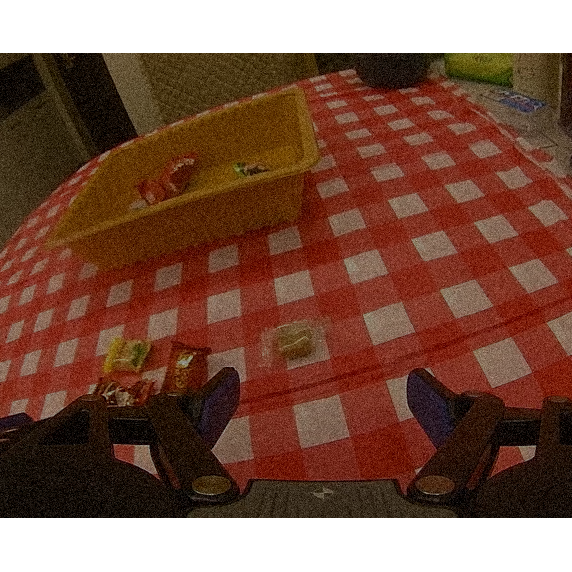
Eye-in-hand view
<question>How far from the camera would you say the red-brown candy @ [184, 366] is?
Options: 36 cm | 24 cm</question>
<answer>24 cm</answer>
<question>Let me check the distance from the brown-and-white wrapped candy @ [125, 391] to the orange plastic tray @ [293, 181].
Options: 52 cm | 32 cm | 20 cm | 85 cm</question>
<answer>20 cm</answer>
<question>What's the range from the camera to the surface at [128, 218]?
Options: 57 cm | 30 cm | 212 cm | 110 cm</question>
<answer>30 cm</answer>
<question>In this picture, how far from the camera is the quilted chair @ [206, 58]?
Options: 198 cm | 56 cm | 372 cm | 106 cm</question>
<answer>106 cm</answer>
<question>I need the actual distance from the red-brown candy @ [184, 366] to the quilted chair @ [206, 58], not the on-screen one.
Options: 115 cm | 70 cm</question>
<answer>115 cm</answer>
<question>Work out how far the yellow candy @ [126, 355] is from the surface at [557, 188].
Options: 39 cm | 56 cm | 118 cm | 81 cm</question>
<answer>39 cm</answer>
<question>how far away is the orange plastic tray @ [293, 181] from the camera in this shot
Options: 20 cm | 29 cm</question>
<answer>29 cm</answer>
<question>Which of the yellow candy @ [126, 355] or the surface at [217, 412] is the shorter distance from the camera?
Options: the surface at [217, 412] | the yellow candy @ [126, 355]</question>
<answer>the surface at [217, 412]</answer>
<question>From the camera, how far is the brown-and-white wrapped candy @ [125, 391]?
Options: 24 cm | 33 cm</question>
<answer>24 cm</answer>
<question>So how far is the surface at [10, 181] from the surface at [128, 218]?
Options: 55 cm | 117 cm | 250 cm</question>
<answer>250 cm</answer>
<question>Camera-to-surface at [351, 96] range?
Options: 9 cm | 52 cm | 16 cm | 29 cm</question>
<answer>52 cm</answer>
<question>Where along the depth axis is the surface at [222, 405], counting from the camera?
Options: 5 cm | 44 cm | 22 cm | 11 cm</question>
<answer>11 cm</answer>
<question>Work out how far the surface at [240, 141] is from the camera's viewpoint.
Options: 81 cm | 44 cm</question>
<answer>44 cm</answer>
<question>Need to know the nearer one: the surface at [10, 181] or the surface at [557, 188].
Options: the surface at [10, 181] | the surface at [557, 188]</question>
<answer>the surface at [557, 188]</answer>
